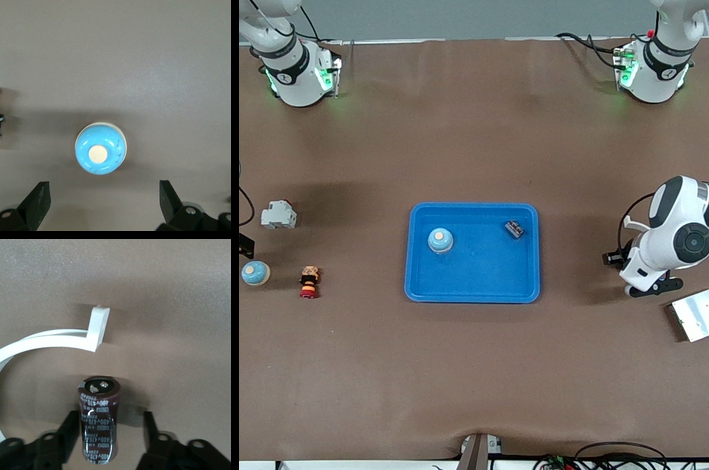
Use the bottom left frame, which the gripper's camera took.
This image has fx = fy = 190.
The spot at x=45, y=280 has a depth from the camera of 12 cm.
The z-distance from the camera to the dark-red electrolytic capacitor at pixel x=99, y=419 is 13 cm.
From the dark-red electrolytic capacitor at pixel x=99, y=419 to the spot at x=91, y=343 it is 5 cm.
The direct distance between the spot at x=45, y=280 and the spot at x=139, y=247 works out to 6 cm.
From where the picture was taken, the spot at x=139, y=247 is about 11 cm away.
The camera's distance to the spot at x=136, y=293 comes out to 12 cm.
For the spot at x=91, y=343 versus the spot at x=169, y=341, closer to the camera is the spot at x=91, y=343.
